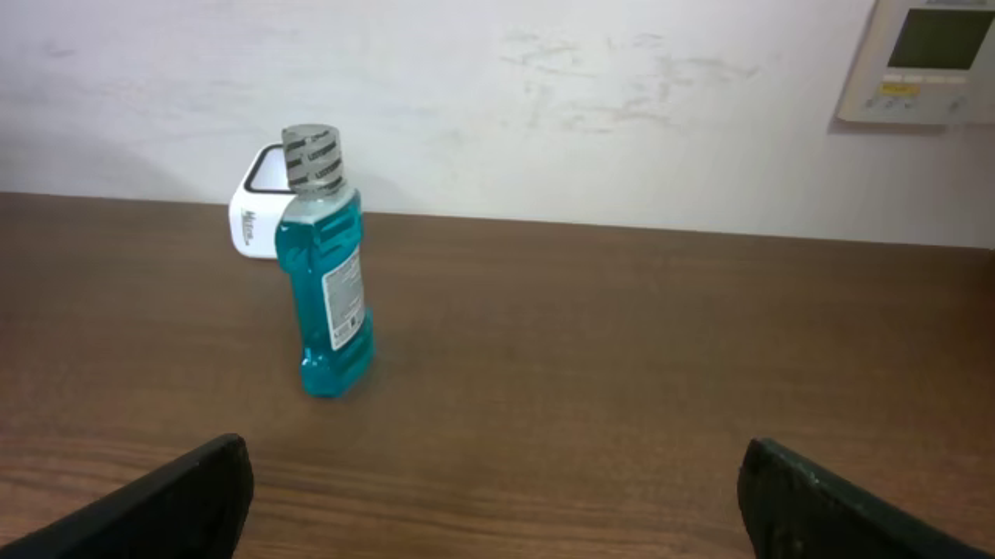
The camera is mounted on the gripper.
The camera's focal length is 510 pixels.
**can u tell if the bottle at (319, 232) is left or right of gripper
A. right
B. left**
B.

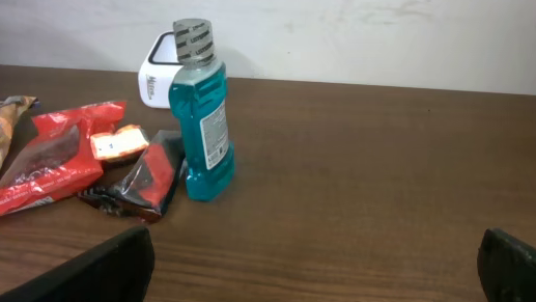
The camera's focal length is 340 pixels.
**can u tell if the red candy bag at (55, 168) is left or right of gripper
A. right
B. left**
B.

